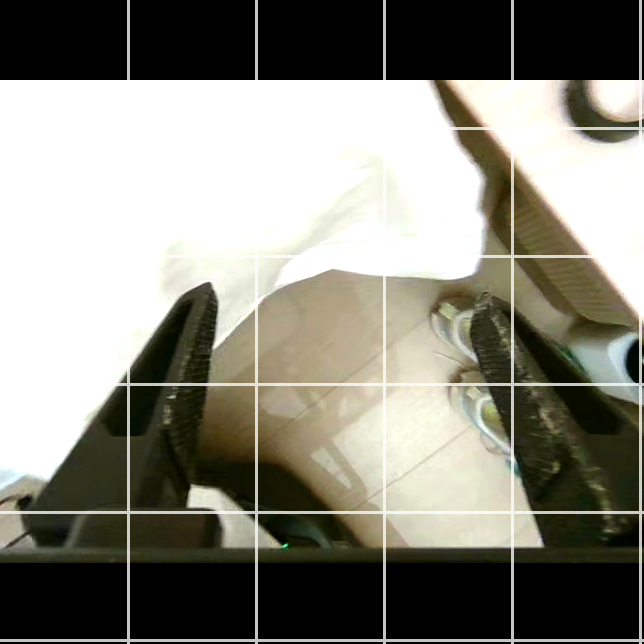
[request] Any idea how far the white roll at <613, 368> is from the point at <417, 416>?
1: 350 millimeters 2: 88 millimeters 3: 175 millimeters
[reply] 1
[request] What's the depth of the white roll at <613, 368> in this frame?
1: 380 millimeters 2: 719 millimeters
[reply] 2
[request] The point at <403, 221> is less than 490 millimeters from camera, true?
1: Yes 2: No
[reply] 1
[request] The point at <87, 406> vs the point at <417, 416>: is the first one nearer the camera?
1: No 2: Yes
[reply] 2
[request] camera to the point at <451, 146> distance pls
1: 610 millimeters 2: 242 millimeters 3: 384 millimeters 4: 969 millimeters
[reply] 2
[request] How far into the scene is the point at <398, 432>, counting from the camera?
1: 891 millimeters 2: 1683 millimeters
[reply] 1
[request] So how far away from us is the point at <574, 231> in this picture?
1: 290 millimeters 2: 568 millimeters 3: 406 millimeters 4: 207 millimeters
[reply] 1
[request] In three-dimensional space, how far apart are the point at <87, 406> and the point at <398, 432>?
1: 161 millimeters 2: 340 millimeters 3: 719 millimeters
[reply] 3
